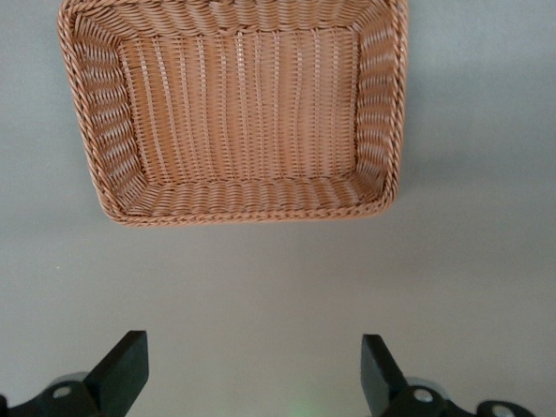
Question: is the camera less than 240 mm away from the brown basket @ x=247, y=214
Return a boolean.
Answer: False

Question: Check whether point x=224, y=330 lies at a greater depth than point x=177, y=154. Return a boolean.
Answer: True

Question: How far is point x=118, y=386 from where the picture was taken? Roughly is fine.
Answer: 120 mm, roughly.

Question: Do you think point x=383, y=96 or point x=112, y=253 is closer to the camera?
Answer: point x=383, y=96

